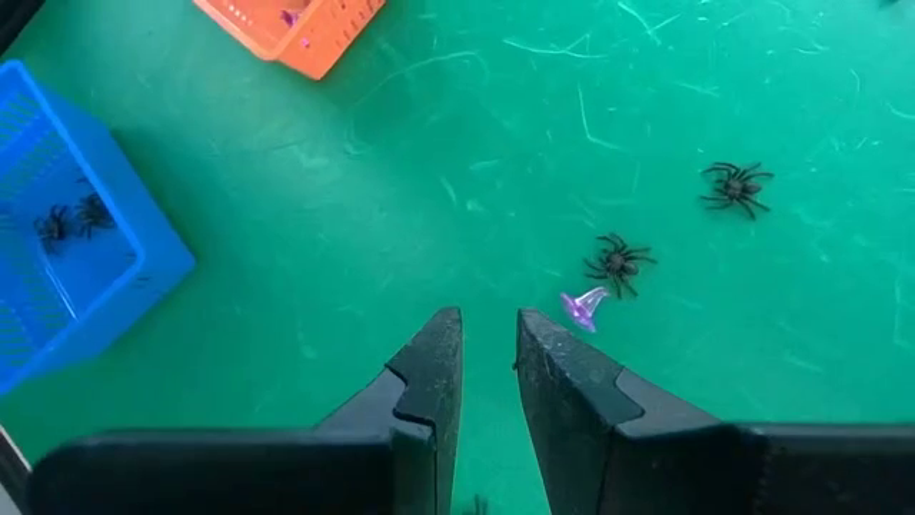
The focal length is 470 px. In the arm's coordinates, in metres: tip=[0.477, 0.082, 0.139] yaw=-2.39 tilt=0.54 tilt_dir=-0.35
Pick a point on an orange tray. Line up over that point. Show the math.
Orange tray: at (296, 33)
Where the gripper would land: (544, 321)
Gap right in the picture ≈ -0.109 m
Gap up in the picture ≈ 0.138 m
Picture right, in the arm's axes = (cos(yaw), sin(yaw)) = (cos(-2.39), sin(-2.39)) = (-0.731, -0.683)
Picture up, in the arm's axes = (-sin(yaw), cos(yaw)) = (0.683, -0.731)
Move = gap right × picture right + gap up × picture up = -0.109 × (-0.731, -0.683) + 0.138 × (0.683, -0.731) = (0.174, -0.026) m
Target = tip + move = (0.477, 0.082) + (0.174, -0.026) = (0.651, 0.056) m
Distance to move = √(0.174² + (-0.026)²) = 0.176 m
Lined up before the move (within 0.02 m)? 0.176 ≥ 0.02, so no
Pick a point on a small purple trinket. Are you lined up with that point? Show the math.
Small purple trinket: at (579, 306)
Where the gripper would land: (544, 321)
Gap right in the picture ≈ 0.018 m
Gap up in the picture ≈ 0.008 m
Picture right, in the arm's axes = (cos(yaw), sin(yaw)) = (cos(-2.39), sin(-2.39)) = (-0.731, -0.683)
Picture up, in the arm's axes = (-sin(yaw), cos(yaw)) = (0.683, -0.731)
Move = gap right × picture right + gap up × picture up = 0.018 × (-0.731, -0.683) + 0.008 × (0.683, -0.731) = (-0.008, -0.018) m
Target = tip + move = (0.477, 0.082) + (-0.008, -0.018) = (0.469, 0.064) m
Distance to move = √((-0.008)² + (-0.018)²) = 0.01970 m
Lined up (within 0.02 m)? 0.01970 < 0.02, so yes
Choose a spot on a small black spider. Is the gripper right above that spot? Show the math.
Small black spider: at (735, 188)
Where the gripper would land: (544, 321)
Gap right in the picture ≈ 0.094 m
Gap up in the picture ≈ 0.065 m
Picture right, in the arm's axes = (cos(yaw), sin(yaw)) = (cos(-2.39), sin(-2.39)) = (-0.731, -0.683)
Picture up, in the arm's axes = (-sin(yaw), cos(yaw)) = (0.683, -0.731)
Move = gap right × picture right + gap up × picture up = 0.094 × (-0.731, -0.683) + 0.065 × (0.683, -0.731) = (-0.024, -0.112) m
Target = tip + move = (0.477, 0.082) + (-0.024, -0.112) = (0.453, -0.030) m
Distance to move = √((-0.024)² + (-0.112)²) = 0.115 m
Lined up (within 0.02 m)? 0.115 ≥ 0.02, so no
